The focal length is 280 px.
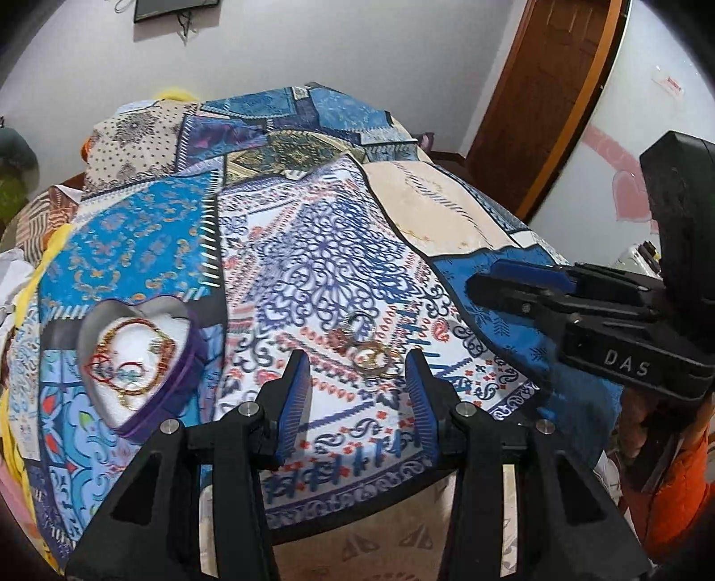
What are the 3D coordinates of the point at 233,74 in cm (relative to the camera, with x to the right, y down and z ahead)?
(-60.5, -103.0, 91.9)

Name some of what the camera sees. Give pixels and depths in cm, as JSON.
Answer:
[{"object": "purple heart-shaped box", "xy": [134, 358], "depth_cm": 13.1}, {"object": "wooden door", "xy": [550, 90], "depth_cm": 107.3}]

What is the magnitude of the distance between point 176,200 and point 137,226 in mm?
61

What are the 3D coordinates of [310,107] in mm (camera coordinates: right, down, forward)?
(-127, -476, 604)

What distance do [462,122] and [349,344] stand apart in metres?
2.26

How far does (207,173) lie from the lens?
341mm

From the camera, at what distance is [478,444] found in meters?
0.06

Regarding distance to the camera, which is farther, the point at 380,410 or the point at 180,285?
the point at 180,285

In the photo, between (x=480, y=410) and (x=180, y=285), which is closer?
(x=480, y=410)

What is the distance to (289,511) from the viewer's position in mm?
84

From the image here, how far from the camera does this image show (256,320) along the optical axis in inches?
5.97

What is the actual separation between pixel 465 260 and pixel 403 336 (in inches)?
4.11

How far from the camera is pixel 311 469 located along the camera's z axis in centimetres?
10.2

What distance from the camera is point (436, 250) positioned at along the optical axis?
227 mm

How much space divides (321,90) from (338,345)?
0.78m

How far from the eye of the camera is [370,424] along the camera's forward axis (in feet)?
0.40

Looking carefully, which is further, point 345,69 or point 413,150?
point 345,69

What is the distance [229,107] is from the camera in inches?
20.49
